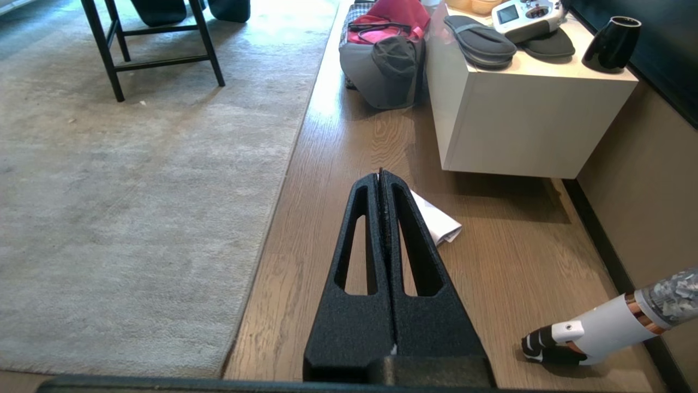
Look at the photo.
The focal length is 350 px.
- ok so the surface at <473, 307> and the surface at <95, 214>, which one is further away from the camera in this shot
Use a full sentence.
- Between the surface at <473, 307> and the surface at <95, 214>, the more distant from the lens is the surface at <95, 214>.
- Give the range difference of the surface at <167, 153> relative to the surface at <65, 352>. Use a full sentence.
- The camera's distance to the surface at <167, 153> is greater than its distance to the surface at <65, 352> by 45.5cm.
- Next, the distance between the surface at <473, 307> and the surface at <554, 155>. Use a full sentence.
- Between the surface at <473, 307> and the surface at <554, 155>, the distance is 47.2cm.
- Which is the closer of the two, the surface at <554, 155> or the surface at <346, 48>? Use a full sentence.
- Between the surface at <554, 155> and the surface at <346, 48>, the lens is nearest to the surface at <554, 155>.
